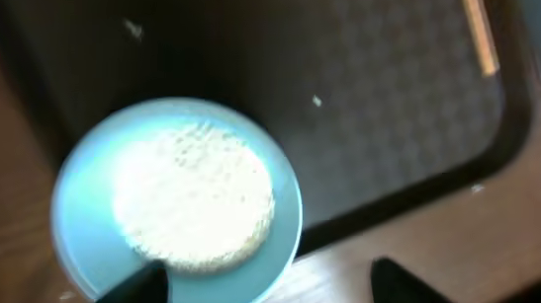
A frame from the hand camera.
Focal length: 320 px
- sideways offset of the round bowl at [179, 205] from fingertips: Left by 5.3 cm.
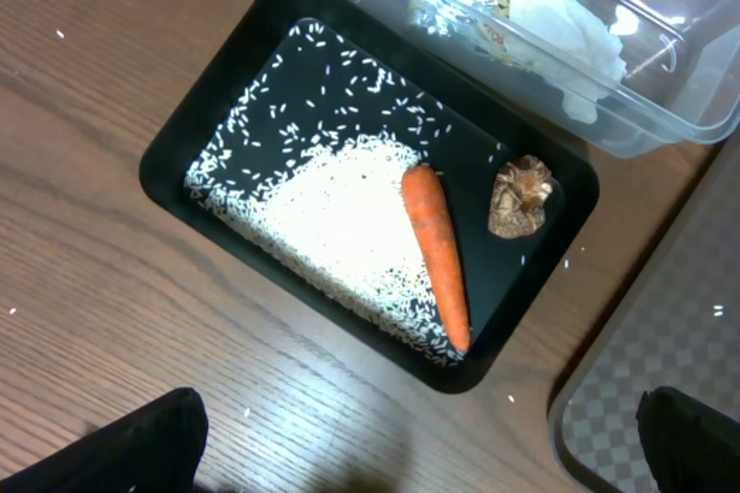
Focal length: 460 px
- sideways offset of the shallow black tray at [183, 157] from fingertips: Left by 17.8 cm.
